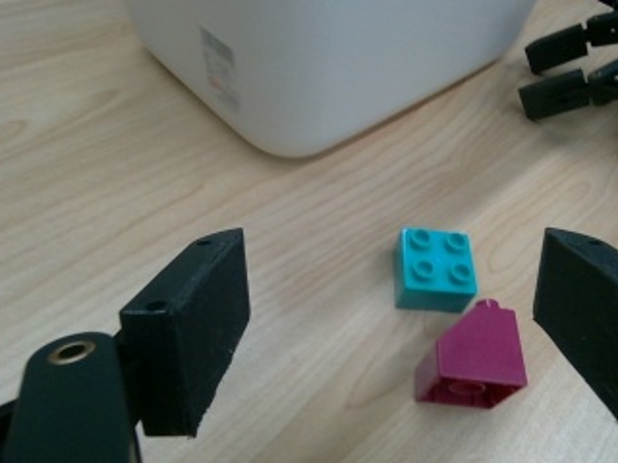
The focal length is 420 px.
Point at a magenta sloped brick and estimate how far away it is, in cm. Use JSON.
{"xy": [476, 355], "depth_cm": 14.5}
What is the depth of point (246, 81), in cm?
18.7
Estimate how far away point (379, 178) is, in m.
0.234
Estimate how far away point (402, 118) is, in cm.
27.0
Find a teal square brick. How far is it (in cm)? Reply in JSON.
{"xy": [435, 267], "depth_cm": 17.6}
